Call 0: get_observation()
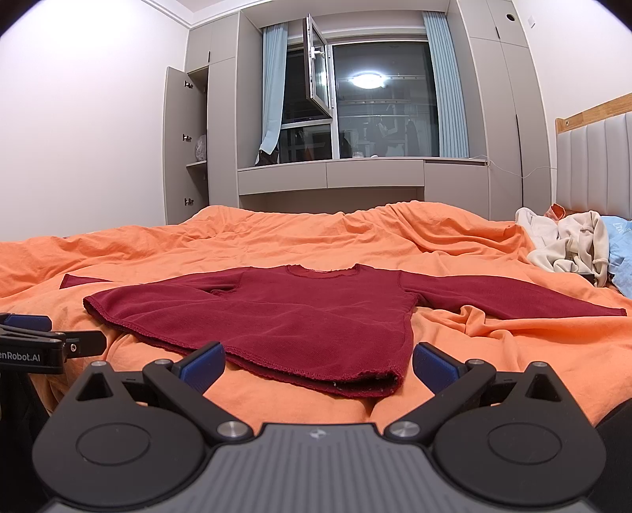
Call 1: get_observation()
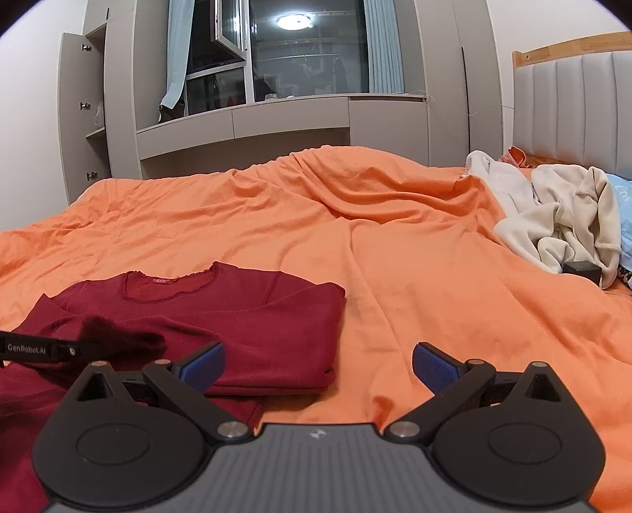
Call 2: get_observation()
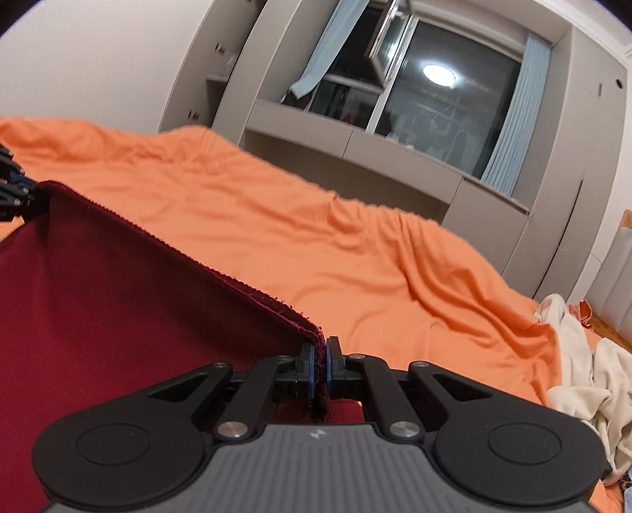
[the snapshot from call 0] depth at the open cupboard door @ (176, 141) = 2.03 meters
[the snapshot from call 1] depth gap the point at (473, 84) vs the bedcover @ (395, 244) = 0.91 meters
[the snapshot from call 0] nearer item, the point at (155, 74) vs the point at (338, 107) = the point at (155, 74)
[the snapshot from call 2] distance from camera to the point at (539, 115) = 1.42 meters
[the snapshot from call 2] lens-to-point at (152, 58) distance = 1.21 meters
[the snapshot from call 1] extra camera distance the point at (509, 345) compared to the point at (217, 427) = 0.16 meters
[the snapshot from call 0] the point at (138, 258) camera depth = 0.90 meters
